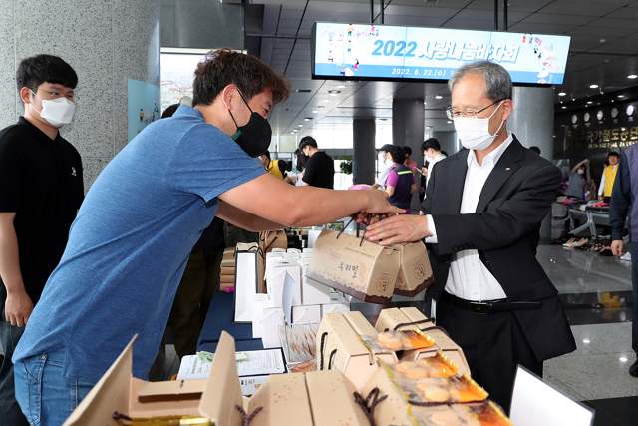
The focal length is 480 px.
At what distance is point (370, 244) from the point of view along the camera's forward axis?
1.68m

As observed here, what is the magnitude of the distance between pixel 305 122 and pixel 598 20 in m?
15.9

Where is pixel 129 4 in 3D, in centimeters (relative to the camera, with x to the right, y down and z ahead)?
(-120, -132, 306)

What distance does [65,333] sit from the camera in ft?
4.15

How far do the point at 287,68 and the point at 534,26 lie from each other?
520 centimetres

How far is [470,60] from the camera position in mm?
5535

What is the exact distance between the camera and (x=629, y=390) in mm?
3285

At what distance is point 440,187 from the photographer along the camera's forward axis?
2.04 metres

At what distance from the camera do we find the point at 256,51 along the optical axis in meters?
9.11

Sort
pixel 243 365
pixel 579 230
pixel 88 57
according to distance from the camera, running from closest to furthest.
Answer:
pixel 243 365 → pixel 88 57 → pixel 579 230

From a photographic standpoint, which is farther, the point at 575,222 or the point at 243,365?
the point at 575,222

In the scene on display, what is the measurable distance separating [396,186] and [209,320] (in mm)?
5280

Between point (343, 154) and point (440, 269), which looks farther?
point (343, 154)

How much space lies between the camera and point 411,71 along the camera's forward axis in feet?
18.1

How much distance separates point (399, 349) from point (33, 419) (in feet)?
3.35

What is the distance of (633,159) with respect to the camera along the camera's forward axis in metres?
3.54

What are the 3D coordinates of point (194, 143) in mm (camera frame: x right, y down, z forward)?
(-312, -176, 1217)

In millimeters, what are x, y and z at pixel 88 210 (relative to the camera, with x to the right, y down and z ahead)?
(-616, -8, 1290)

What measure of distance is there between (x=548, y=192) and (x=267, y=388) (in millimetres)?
1302

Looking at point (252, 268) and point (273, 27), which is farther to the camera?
point (273, 27)

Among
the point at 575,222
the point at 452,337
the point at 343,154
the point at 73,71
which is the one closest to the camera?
the point at 452,337

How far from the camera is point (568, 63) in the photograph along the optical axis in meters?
10.6

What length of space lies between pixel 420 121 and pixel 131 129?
1296 cm
